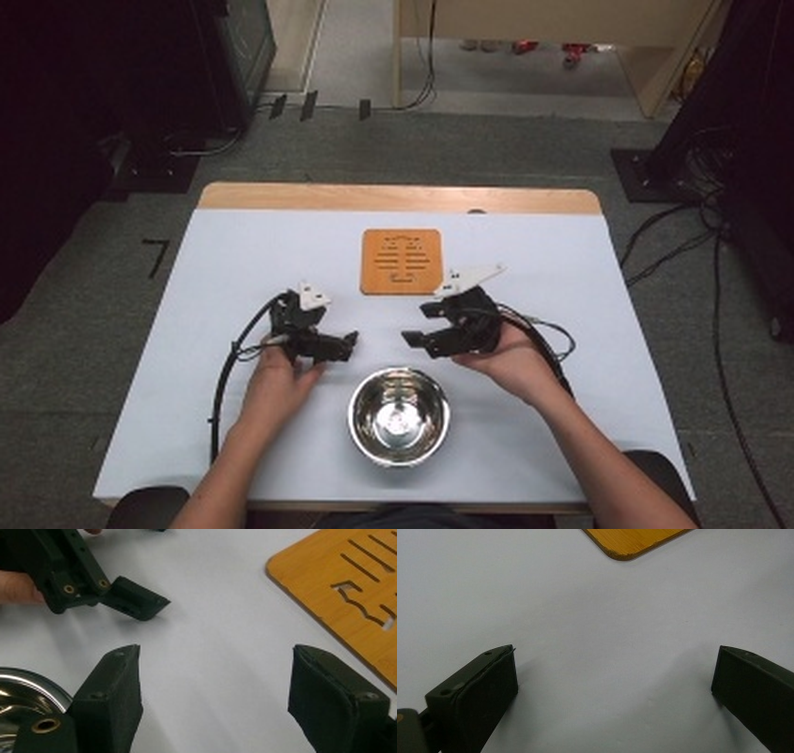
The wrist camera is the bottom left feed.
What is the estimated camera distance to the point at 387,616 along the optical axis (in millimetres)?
198

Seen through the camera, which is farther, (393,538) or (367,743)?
(393,538)

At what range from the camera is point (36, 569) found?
170 millimetres

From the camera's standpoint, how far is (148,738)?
17.5cm

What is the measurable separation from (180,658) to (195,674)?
0.015 m

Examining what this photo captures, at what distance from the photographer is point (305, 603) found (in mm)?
209

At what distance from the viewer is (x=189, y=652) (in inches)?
7.95

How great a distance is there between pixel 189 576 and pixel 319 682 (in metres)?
0.169

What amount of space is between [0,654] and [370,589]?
0.263 m

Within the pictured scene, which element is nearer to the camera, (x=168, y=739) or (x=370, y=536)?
(x=168, y=739)

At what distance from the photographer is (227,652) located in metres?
0.199

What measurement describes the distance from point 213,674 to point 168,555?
0.114 m

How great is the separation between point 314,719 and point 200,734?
9.6 centimetres

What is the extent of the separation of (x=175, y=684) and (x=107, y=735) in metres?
0.121

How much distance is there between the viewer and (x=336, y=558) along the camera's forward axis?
0.228m

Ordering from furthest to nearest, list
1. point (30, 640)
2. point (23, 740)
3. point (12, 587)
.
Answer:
point (30, 640) > point (12, 587) > point (23, 740)

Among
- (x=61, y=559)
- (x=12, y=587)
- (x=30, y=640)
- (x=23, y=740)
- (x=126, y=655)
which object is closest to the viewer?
(x=23, y=740)

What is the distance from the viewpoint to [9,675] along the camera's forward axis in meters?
0.161

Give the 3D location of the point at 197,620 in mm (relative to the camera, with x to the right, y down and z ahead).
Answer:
(-1, -14, 215)

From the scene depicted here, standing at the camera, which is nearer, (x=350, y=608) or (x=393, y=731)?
(x=393, y=731)

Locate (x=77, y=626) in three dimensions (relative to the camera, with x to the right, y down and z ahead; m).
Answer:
(-0.089, -0.011, 0.224)

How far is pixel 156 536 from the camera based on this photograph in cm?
26.6

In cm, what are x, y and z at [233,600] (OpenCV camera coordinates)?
(2.4, -2.8, 22.0)
